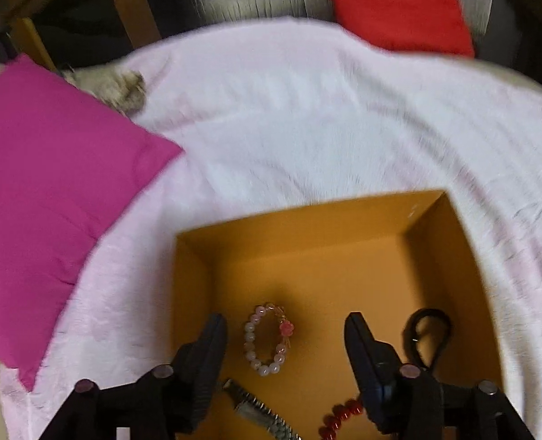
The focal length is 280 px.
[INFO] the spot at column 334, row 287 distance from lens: 21 centimeters.
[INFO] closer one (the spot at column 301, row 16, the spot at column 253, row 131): The spot at column 253, row 131.
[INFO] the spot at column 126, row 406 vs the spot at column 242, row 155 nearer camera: The spot at column 126, row 406.
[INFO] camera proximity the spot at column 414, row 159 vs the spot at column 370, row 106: The spot at column 414, row 159.
